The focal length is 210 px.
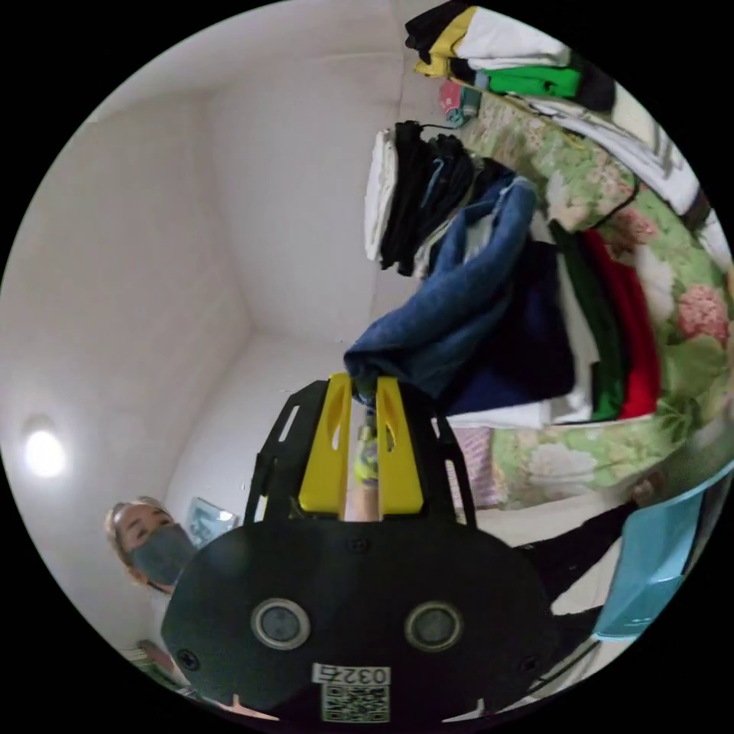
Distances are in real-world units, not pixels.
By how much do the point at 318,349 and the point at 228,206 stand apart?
1.911 metres

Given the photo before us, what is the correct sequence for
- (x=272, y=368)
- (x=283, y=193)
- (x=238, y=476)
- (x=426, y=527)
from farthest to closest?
(x=272, y=368), (x=238, y=476), (x=283, y=193), (x=426, y=527)

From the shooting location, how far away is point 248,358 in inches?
102.17

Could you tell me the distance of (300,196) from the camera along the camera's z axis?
1.289 metres

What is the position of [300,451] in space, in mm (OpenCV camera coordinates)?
(-24, 28, 74)

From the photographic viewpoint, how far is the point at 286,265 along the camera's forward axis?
1.877 metres

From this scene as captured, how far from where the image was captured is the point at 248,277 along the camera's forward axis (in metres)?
2.052

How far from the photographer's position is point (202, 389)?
2.145 meters

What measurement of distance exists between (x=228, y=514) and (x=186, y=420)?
3.865 ft

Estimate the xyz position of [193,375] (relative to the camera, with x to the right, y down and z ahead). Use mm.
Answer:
(-1941, 14, 1975)

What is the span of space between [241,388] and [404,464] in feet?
9.040

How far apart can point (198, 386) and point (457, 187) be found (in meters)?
2.821

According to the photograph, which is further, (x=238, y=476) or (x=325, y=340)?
(x=325, y=340)

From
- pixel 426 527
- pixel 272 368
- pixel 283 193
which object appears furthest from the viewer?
pixel 272 368

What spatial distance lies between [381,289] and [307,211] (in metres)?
0.943

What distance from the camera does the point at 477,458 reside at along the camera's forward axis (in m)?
0.543

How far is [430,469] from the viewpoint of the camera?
69mm

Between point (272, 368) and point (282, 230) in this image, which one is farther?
point (272, 368)

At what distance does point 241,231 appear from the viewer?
1.583 metres

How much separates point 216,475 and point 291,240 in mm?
2427

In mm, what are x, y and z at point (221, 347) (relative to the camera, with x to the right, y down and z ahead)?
(-1789, -332, 2303)

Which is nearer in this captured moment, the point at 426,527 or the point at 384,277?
the point at 426,527

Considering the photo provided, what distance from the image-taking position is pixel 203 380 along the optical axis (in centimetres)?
213.9
